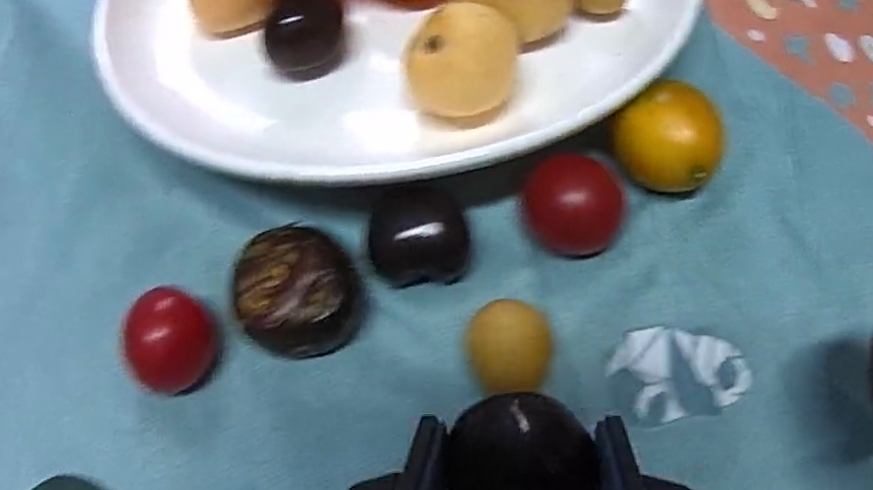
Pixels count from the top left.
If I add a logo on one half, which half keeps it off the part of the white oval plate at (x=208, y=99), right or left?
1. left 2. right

2

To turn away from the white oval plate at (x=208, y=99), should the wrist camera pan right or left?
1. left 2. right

2

